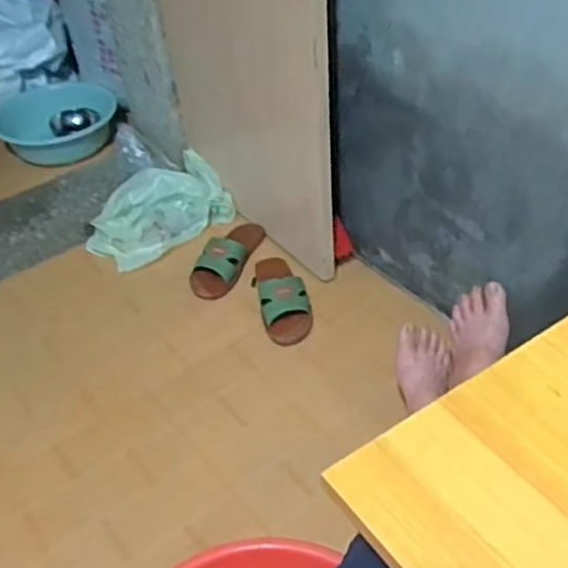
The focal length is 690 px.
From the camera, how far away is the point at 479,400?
0.444 m

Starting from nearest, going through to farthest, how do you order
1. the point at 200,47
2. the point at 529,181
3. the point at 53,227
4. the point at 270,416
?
the point at 529,181 < the point at 270,416 < the point at 200,47 < the point at 53,227

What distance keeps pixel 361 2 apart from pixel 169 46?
0.452 meters

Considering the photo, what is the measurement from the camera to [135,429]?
108.2cm

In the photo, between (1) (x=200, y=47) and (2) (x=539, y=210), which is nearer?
(2) (x=539, y=210)

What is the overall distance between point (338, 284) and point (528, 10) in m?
0.579

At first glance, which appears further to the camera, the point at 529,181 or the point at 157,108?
the point at 157,108

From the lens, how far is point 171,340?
1217mm

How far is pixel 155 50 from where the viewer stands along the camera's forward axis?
137.7 centimetres

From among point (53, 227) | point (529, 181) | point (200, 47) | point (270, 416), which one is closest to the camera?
point (529, 181)

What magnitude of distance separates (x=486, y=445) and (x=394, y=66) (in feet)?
2.486

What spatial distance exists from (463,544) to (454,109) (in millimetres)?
747

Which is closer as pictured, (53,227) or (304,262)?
(304,262)

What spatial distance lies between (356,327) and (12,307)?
63.4cm

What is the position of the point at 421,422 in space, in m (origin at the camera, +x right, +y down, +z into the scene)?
(0.087, 0.088, 0.431)

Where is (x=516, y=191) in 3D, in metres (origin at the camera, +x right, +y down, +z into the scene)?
(0.327, -0.130, 0.966)

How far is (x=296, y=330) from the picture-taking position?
1197 mm

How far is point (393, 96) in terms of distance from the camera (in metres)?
1.079

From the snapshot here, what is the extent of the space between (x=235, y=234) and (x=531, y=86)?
2.283 feet

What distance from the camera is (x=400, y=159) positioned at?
3.735ft

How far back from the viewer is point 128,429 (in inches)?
42.74

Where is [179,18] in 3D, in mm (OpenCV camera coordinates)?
(-193, -492, 1308)

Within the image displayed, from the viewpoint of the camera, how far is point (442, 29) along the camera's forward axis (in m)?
0.937
